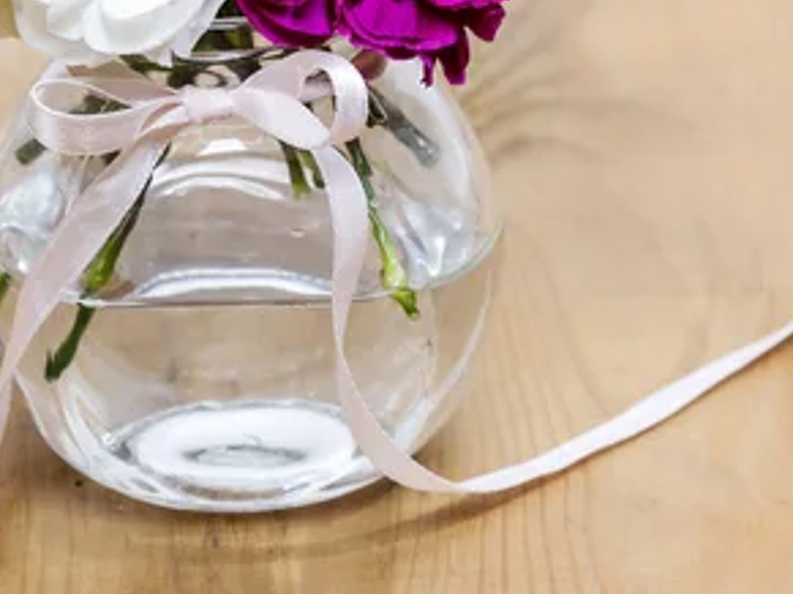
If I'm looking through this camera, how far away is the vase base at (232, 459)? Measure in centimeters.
About 75.5 cm

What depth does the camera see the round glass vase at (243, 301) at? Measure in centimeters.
About 74.1 cm

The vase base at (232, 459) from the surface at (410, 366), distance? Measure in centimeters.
About 4.4 cm

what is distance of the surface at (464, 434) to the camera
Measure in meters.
About 0.778 m

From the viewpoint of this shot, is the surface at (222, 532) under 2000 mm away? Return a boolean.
True

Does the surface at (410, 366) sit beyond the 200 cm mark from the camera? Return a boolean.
False

